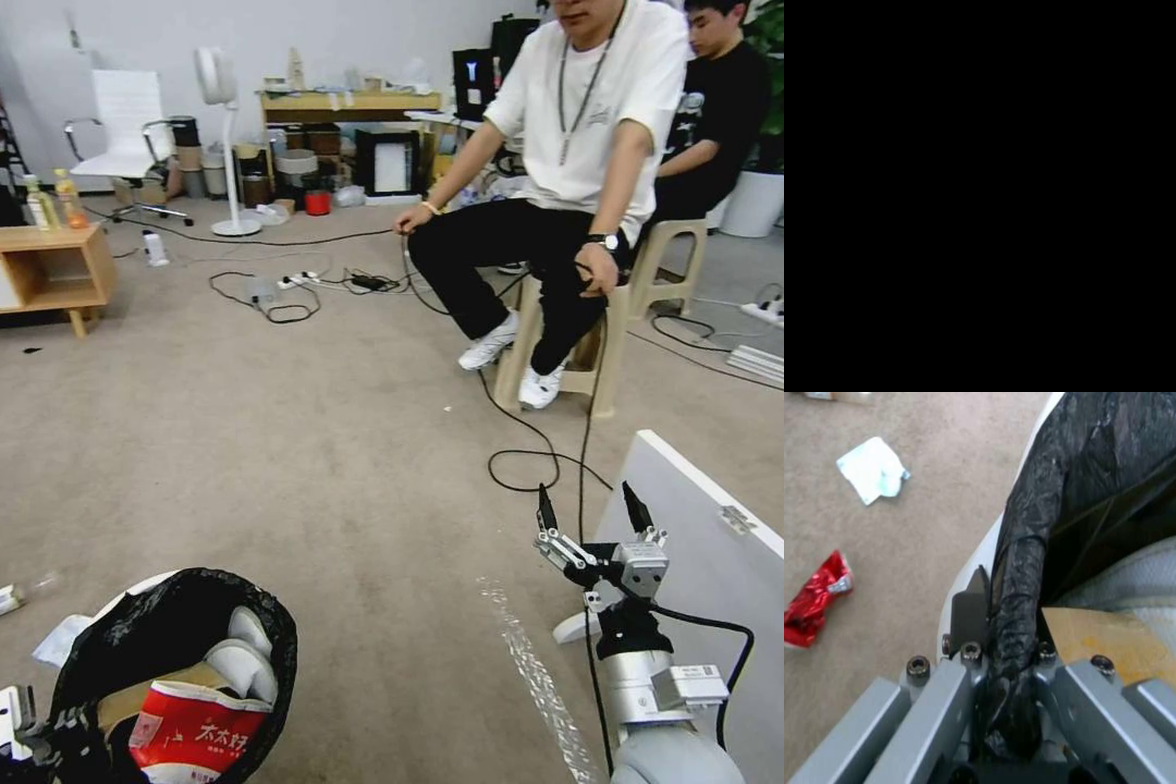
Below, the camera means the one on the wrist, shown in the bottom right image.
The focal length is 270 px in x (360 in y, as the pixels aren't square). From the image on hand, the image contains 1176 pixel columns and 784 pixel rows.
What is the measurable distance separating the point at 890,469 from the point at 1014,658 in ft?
1.568

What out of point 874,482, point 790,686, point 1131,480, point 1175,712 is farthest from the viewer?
point 874,482

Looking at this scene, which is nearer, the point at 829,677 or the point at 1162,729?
the point at 1162,729

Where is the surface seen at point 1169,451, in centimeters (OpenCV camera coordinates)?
(7.9, -4.3, 11.5)

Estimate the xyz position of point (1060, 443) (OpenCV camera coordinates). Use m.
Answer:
(0.034, -0.045, 0.113)

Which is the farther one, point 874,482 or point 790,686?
point 874,482

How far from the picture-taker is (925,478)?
1.768 ft

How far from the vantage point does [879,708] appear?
2.88 inches

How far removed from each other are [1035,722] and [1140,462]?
0.093 meters

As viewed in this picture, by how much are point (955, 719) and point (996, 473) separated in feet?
1.862

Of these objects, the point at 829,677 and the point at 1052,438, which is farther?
the point at 829,677

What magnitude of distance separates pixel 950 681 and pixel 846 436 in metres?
0.563

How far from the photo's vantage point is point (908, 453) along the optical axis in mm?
547

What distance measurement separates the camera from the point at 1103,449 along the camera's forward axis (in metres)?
0.117

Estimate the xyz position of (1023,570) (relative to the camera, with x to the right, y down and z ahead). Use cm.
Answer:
(1.7, -0.5, 10.5)

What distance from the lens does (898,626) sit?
16.73 inches

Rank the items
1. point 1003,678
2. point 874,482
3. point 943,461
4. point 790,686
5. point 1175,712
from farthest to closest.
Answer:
point 943,461 → point 874,482 → point 790,686 → point 1003,678 → point 1175,712

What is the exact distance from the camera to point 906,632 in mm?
425

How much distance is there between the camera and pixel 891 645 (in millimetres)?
412

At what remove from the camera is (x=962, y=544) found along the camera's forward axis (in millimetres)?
512

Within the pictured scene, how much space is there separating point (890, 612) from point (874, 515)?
0.477 ft

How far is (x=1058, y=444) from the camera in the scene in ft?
0.371

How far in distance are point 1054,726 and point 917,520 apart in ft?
1.484
